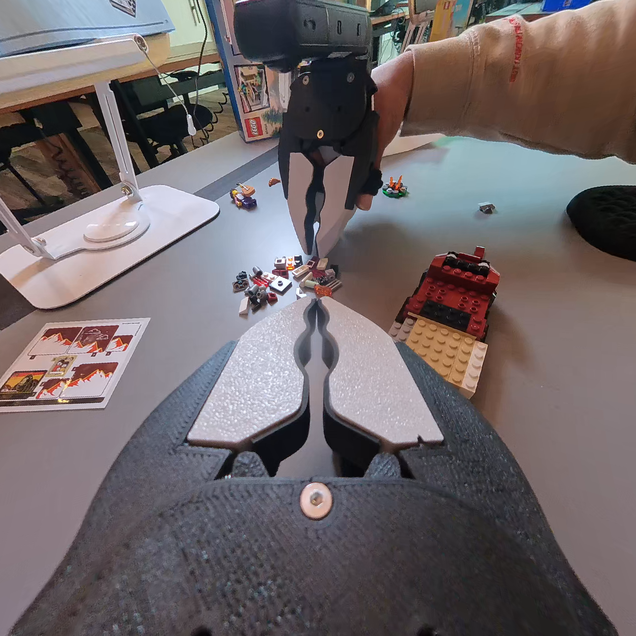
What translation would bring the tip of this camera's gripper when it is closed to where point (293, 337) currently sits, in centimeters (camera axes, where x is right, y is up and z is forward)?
(-0.9, -1.6, -4.6)

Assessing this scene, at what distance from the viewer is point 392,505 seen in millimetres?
49

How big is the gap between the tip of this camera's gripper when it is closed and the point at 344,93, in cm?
17.9

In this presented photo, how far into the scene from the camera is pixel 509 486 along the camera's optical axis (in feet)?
0.183

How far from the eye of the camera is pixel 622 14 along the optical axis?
20.8cm

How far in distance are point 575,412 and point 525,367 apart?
36 mm

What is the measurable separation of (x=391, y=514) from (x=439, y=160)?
503 millimetres

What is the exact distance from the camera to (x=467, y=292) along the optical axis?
205 millimetres

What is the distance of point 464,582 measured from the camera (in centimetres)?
4.1

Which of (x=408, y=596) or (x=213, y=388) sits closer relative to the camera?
(x=408, y=596)

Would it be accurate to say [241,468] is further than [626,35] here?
No

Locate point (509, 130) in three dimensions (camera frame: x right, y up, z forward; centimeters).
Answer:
(18.8, 18.4, 26.1)

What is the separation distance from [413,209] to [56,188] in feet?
10.273

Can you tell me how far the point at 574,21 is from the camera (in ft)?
0.710

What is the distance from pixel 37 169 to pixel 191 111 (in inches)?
76.63

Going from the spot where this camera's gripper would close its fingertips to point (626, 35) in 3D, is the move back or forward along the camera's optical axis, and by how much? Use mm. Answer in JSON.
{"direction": "forward", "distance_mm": 64}

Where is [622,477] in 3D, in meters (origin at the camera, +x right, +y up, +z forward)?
(0.165, -0.087, 0.145)

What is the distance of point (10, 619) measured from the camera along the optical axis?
12.4 centimetres

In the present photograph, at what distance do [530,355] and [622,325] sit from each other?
0.276 ft

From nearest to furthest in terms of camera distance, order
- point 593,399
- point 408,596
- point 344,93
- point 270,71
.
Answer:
1. point 408,596
2. point 593,399
3. point 344,93
4. point 270,71

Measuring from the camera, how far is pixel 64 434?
178 millimetres

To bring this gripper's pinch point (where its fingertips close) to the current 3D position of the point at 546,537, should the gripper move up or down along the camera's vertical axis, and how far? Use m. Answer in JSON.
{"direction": "down", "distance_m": 0.049}

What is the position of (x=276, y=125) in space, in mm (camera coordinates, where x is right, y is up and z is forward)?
(-83, 382, 528)

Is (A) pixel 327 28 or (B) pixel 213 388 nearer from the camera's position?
(B) pixel 213 388

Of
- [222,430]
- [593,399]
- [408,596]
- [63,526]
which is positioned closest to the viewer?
[408,596]

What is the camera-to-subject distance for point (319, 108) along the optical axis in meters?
0.219

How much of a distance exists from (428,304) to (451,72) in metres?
0.215
